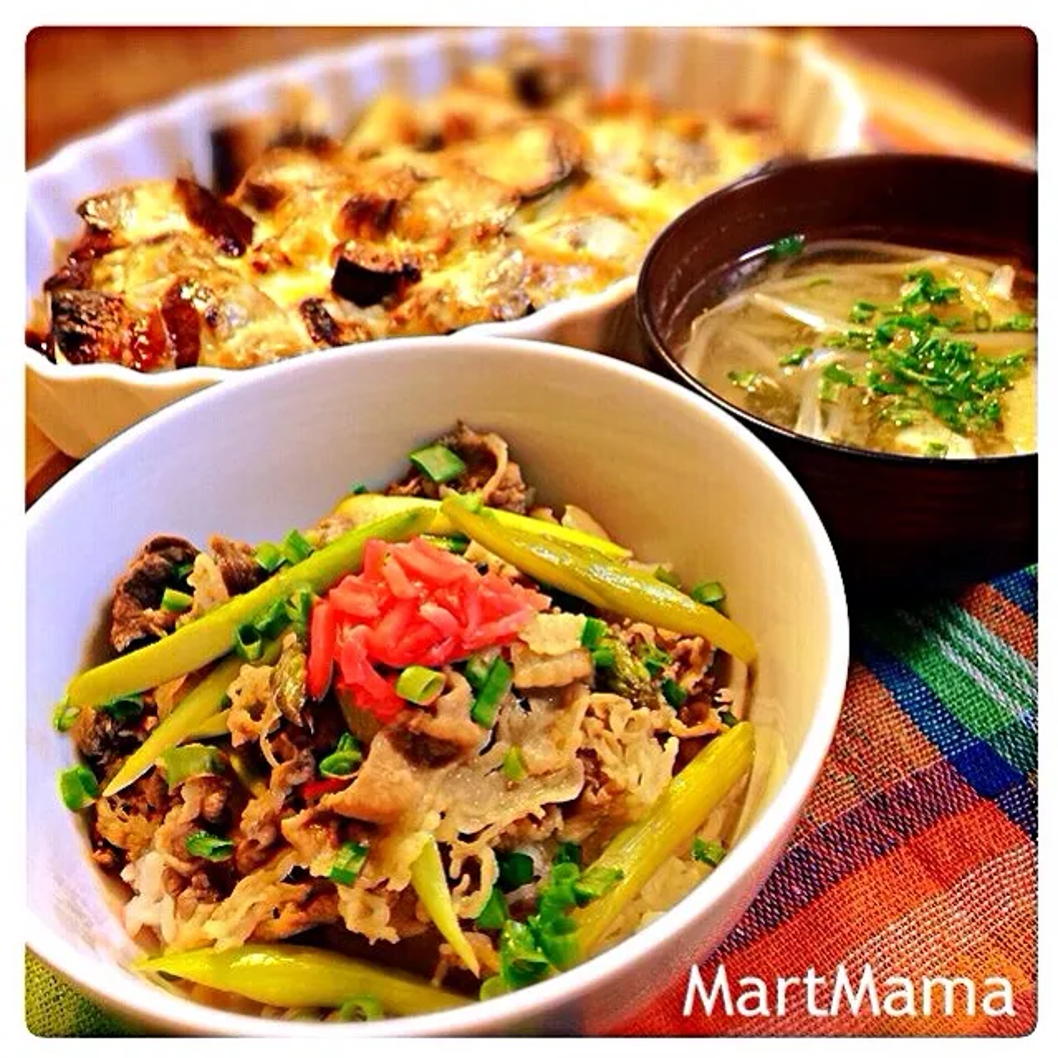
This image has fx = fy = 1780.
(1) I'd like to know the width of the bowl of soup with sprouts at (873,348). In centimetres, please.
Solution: 11.7 cm
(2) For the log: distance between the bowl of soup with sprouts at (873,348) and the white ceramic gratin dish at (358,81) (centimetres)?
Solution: 16.1 cm
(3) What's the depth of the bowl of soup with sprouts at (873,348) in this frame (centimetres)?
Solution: 45.0 cm
